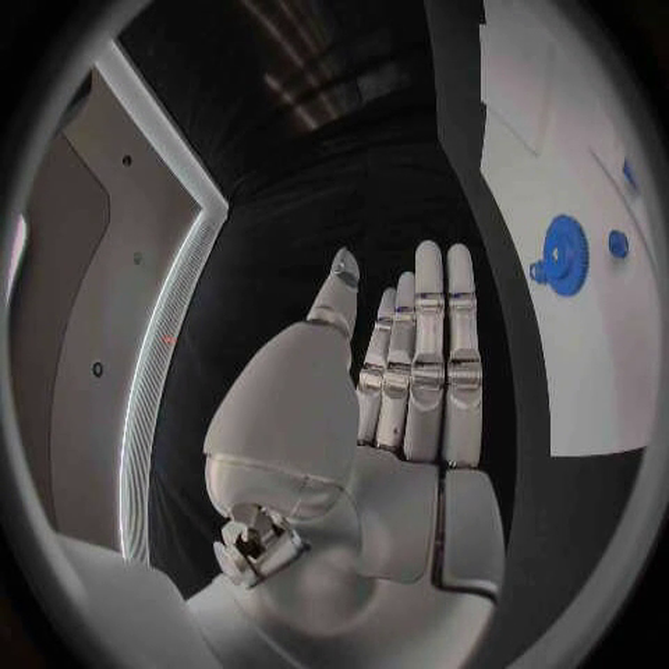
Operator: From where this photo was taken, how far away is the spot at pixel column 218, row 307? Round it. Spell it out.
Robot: One hundred one centimetres
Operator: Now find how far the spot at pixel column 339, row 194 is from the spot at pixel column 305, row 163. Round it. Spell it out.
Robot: Forty-three centimetres
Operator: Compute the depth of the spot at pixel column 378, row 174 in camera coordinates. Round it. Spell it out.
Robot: Ninety-two centimetres
